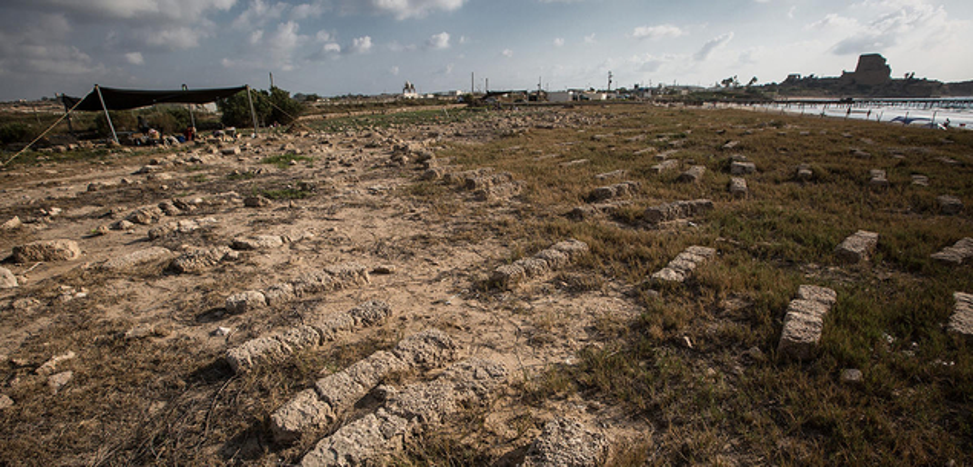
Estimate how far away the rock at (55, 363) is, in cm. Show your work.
Edge pixels: (37, 374), (73, 351)
True size ≈ 38.4 cm
Apparent size = sqrt((73 - 37)^2 + (374 - 351)^2) = 43 px
Focal length ≈ 400 px
Distance from the camera = focal length * true size / apparent size = 400 * 38.4 / 43 = 357.2 cm
